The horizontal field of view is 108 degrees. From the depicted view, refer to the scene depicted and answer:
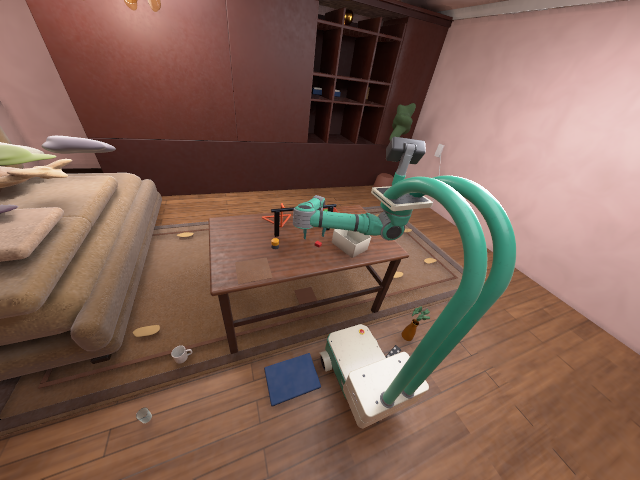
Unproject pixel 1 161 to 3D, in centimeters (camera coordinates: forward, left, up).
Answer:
(190.9, 262.9, 64.8)

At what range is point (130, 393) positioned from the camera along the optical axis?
148.7cm

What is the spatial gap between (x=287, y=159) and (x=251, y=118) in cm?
80.2

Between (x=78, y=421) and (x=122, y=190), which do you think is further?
(x=122, y=190)

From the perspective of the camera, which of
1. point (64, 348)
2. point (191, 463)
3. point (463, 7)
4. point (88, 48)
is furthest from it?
point (463, 7)

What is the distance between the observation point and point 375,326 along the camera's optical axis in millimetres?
2129

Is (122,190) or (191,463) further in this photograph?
(122,190)

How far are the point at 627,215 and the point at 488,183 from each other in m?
1.348

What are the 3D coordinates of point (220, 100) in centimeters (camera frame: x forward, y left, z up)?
(304.4, 131.0, 183.6)

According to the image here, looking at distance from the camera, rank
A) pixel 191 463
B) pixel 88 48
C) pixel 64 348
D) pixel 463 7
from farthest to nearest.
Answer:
pixel 463 7 → pixel 88 48 → pixel 64 348 → pixel 191 463

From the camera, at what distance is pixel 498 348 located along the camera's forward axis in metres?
2.100

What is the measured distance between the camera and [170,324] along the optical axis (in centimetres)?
188.5

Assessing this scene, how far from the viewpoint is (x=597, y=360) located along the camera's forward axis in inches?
83.67

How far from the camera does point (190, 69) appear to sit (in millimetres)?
2761

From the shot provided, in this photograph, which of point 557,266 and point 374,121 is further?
point 374,121

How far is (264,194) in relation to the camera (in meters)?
3.933

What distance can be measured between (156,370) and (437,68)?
5302mm

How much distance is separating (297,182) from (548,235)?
356.4 cm

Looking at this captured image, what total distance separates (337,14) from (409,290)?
3688 millimetres

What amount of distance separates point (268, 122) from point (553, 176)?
365.3 centimetres

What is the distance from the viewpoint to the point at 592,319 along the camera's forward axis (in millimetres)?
2499

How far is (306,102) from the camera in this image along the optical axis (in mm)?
3432

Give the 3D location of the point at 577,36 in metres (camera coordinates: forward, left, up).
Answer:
(2.338, -2.603, 2.057)
